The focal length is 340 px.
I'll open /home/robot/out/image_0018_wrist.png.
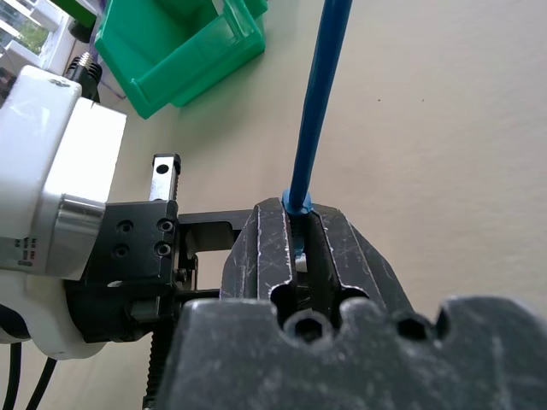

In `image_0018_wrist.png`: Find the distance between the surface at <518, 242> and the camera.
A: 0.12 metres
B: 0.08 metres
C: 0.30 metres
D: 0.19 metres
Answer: A
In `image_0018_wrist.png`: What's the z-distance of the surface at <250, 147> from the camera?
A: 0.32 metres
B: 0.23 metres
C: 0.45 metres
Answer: B
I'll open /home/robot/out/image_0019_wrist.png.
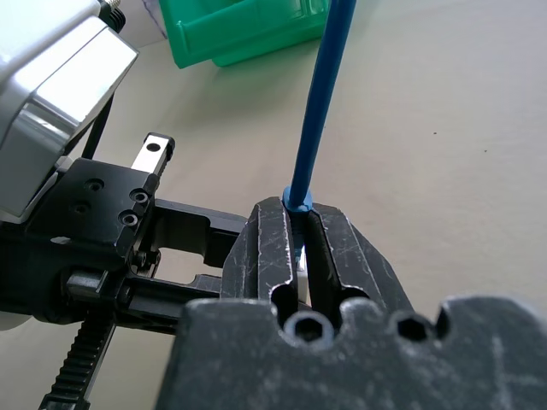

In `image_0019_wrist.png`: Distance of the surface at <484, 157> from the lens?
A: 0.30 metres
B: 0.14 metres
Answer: B
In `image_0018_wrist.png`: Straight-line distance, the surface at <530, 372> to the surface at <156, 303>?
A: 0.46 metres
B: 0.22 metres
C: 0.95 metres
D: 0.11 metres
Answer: D
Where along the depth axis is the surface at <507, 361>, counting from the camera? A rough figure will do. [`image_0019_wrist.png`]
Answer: 0.04 metres
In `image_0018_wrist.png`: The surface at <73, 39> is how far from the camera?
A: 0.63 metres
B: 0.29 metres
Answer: A
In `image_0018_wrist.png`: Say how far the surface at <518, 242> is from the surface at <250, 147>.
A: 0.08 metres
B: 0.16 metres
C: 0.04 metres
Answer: B
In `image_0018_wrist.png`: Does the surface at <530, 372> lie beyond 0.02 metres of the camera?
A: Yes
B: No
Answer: A
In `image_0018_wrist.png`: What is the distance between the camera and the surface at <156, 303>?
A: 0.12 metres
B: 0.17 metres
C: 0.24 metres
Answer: A
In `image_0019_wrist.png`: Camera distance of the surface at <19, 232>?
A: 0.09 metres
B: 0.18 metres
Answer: A
